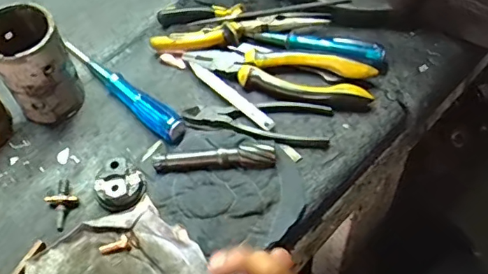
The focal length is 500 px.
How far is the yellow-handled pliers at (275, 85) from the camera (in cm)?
51.9
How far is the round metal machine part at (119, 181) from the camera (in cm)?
46.5
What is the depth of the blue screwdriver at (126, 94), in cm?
53.0
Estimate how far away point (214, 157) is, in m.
0.46
